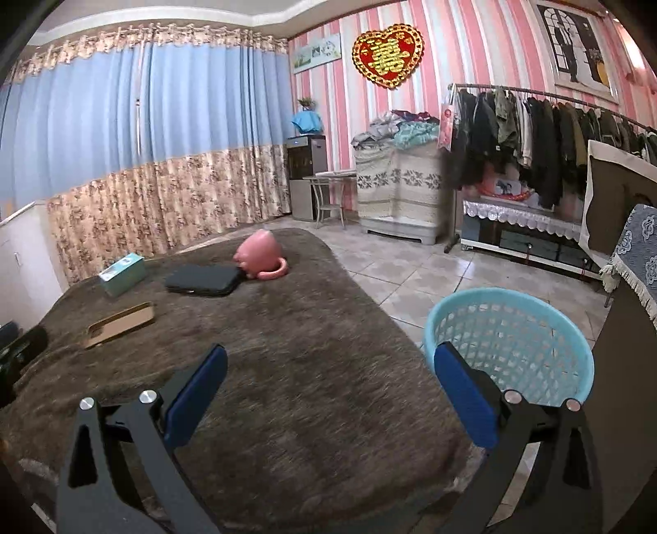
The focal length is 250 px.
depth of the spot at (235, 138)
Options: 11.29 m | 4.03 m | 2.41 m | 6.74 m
2.41 m

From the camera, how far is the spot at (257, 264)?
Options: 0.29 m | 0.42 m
0.42 m

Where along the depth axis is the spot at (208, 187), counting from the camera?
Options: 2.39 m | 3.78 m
2.39 m

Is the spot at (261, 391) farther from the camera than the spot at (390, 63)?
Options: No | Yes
No

